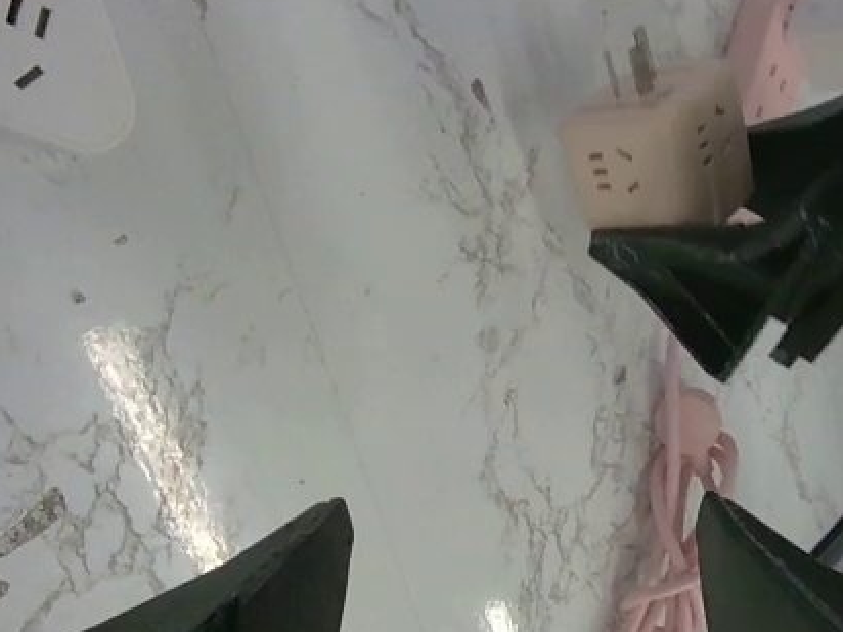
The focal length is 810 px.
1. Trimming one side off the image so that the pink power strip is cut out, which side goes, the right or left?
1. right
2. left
1
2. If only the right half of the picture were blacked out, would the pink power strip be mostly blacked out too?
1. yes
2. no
1
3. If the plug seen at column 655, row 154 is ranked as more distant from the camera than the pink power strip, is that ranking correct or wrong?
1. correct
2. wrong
2
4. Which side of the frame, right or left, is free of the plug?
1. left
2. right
1
